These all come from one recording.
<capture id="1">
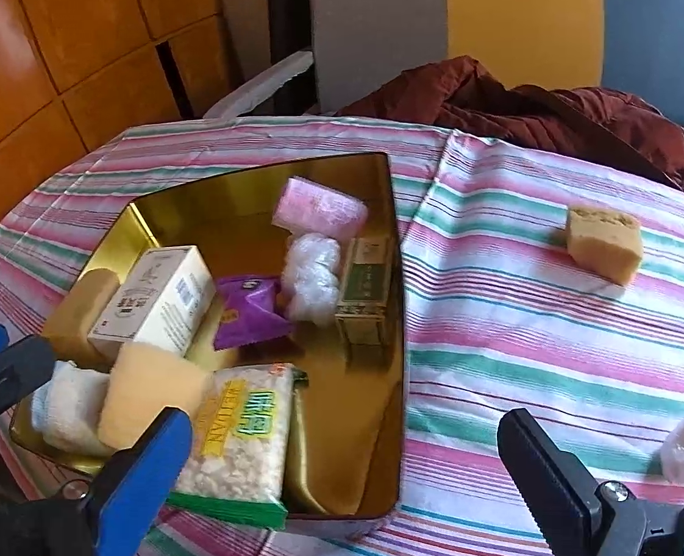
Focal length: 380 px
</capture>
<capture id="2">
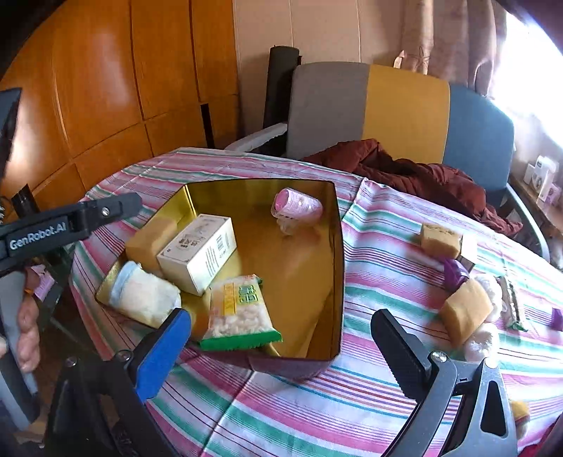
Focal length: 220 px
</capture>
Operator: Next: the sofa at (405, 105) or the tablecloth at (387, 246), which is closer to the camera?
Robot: tablecloth
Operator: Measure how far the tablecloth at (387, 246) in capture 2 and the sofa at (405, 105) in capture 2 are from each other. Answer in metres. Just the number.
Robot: 0.78
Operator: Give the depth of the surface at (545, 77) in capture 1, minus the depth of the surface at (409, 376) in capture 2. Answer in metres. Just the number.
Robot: 0.63
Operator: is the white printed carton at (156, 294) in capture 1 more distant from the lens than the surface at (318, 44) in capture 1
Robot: nope
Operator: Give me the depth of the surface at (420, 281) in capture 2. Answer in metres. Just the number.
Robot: 0.24
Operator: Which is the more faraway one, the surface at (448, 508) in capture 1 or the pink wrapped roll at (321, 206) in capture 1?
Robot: pink wrapped roll at (321, 206) in capture 1
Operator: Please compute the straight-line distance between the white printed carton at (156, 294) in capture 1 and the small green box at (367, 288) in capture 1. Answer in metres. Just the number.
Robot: 0.14
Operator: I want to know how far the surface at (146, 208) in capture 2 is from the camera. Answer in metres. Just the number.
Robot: 0.42
